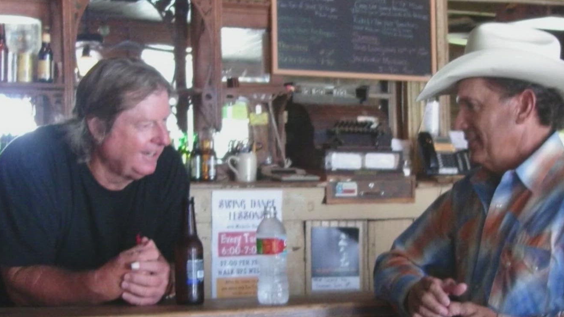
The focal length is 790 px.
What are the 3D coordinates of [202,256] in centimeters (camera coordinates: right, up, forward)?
(-20, -25, 202)

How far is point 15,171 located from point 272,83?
8.56ft

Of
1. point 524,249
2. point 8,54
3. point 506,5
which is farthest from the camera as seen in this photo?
point 506,5

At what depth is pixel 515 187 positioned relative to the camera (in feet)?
5.56

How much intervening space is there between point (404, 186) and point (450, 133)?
60 cm

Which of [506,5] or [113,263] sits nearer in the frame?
[113,263]

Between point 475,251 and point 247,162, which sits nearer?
point 475,251

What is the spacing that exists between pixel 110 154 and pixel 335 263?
239 cm

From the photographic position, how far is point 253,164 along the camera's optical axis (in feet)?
14.0

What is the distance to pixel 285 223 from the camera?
4240mm

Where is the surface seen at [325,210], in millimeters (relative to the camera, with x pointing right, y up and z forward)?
(236, -286, 4284)

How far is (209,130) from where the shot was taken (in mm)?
4353

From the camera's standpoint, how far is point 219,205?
163 inches

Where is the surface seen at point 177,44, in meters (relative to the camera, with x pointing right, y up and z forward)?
(-0.59, 0.65, 4.55)

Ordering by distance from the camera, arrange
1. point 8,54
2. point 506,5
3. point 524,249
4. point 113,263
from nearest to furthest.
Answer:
point 524,249
point 113,263
point 8,54
point 506,5

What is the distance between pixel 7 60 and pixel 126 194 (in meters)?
2.14

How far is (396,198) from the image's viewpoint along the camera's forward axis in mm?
4413

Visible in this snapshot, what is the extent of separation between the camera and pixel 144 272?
1.92 meters

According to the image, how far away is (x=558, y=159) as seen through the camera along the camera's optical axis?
5.52 feet

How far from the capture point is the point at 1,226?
201cm

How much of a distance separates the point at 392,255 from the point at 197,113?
2583mm

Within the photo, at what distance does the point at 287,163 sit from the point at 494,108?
2816 mm
